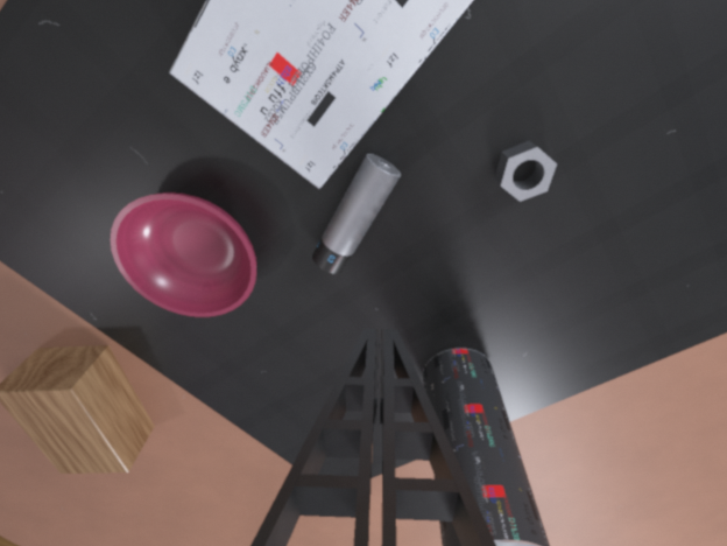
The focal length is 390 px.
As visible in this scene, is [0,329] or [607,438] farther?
[607,438]

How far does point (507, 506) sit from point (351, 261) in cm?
15.7

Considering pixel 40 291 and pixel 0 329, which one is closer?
pixel 40 291

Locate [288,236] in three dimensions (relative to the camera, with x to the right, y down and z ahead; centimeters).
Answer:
(-4.7, -2.3, 24.5)

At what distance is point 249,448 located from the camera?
36.6 centimetres

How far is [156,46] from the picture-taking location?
19.2 centimetres

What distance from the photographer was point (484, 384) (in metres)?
0.26

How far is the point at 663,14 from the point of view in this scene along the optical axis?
17.4 centimetres

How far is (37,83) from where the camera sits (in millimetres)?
204

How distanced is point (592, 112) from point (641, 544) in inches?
19.69

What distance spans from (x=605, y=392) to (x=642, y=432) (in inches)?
2.70

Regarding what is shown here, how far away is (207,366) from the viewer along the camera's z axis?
0.31 m

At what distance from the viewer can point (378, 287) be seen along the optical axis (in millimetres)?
263

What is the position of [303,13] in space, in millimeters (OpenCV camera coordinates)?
(-25, -107, 161)

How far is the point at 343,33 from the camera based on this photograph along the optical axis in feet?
0.54

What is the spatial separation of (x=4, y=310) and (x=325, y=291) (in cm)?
23.3

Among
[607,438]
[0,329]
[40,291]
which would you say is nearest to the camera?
[40,291]
